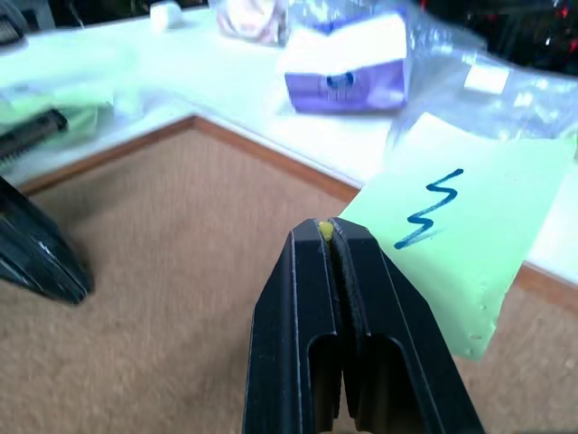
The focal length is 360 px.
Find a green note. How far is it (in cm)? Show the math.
Position in the image: (479, 194)
Endpoints: (370, 181), (527, 253)
Size in the image = √((527 − 370)² + (253 − 181)²) = 173 px
True size ≈ 5.7 cm
Distance from the camera = focal length × true size ÷ size in the image = 360 × 5.7 ÷ 173 = 11.9 cm
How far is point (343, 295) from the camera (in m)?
0.07
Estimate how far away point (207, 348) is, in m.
0.17
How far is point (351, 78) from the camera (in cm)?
34.7
